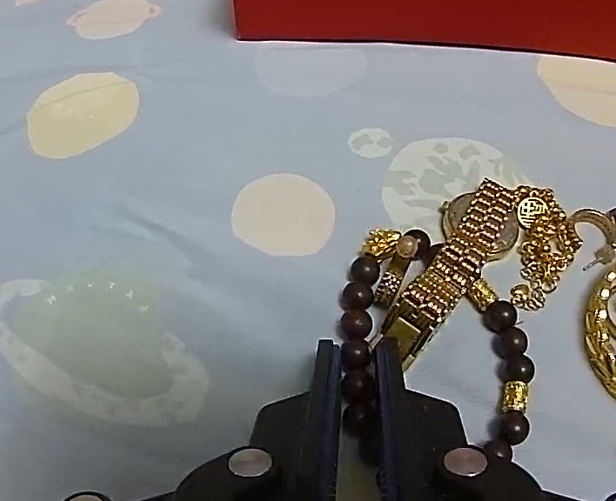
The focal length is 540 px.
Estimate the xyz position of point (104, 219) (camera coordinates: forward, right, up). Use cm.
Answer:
(15.4, -6.1, 0.9)

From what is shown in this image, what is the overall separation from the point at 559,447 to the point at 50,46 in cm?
23.8

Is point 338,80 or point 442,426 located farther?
point 338,80

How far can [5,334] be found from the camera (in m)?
0.133

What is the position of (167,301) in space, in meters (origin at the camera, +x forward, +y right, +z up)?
(0.140, -0.037, -0.014)

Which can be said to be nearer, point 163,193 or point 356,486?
point 356,486

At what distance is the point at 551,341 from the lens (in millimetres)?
131

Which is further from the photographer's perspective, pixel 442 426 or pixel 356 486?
pixel 356 486

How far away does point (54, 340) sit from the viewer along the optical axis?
13.3cm

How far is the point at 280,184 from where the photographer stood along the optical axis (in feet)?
0.527

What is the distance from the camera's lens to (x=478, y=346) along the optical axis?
131mm

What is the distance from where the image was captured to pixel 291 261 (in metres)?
0.146

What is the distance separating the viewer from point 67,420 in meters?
0.121

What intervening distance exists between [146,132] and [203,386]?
0.298 feet

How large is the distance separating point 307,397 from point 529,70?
0.529 ft

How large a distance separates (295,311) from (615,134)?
136mm

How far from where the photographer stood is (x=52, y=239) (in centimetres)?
15.1

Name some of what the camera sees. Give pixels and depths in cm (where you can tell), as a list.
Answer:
- patterned cloth (11, 181): 16.3 cm
- dark bead bracelet (512, 363)
- empty red box (492, 7): 18.3 cm
